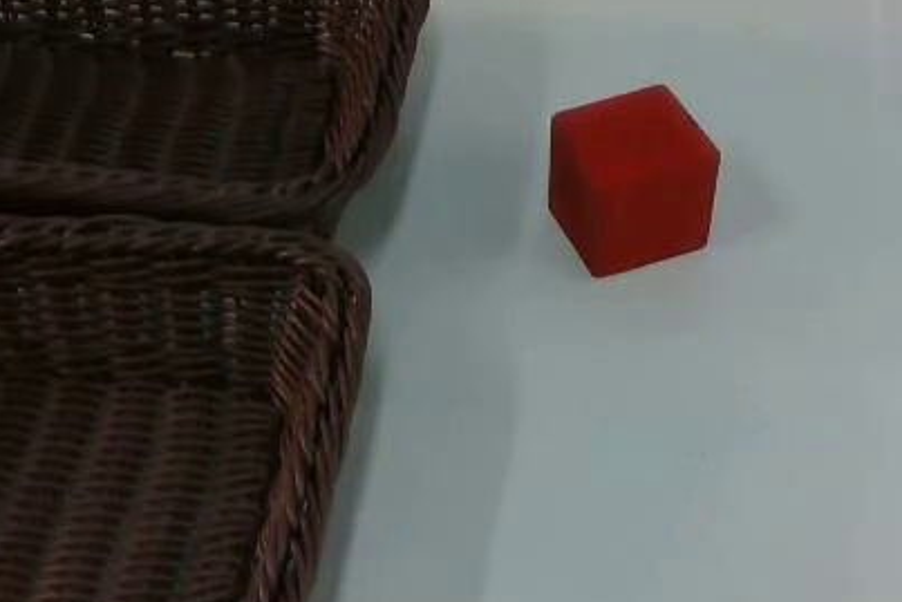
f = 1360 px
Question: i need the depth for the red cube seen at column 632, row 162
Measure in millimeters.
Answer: 512 mm or so.

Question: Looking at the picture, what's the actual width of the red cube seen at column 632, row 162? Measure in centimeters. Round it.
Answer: I'd put it at 7 cm.

